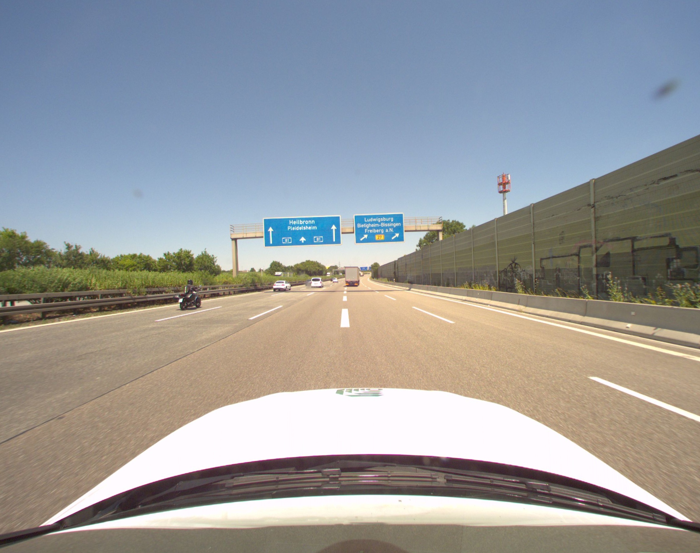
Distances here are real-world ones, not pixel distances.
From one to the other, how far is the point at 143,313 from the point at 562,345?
16746 millimetres

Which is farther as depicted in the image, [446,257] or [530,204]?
[446,257]

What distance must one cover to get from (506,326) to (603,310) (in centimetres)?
315

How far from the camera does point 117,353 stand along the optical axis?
6.24 meters

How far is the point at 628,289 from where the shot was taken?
33.3 ft

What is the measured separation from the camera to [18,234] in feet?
106

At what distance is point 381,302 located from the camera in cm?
1924

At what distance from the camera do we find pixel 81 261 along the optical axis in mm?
38173

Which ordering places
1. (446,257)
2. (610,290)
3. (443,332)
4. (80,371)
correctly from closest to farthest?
(80,371), (443,332), (610,290), (446,257)

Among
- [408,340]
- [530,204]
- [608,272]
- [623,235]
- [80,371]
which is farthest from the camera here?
[530,204]

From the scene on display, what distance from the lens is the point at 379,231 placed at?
113ft

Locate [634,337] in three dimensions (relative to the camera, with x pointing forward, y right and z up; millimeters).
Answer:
(7379, 7464, -1572)

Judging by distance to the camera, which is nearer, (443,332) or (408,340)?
(408,340)

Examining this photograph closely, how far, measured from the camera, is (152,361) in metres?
5.51

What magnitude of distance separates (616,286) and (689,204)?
9.22 feet

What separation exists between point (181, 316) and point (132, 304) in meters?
7.55

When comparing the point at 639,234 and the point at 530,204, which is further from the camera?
the point at 530,204

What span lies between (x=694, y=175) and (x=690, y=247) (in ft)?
6.55

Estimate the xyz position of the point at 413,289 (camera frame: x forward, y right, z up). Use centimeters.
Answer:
(3715, 820, -164)

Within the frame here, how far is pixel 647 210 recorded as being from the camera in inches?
369

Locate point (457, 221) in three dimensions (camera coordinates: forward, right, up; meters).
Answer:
(66.31, 25.07, 12.53)

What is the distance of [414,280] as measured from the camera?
44641mm

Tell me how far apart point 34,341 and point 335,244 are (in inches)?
1110
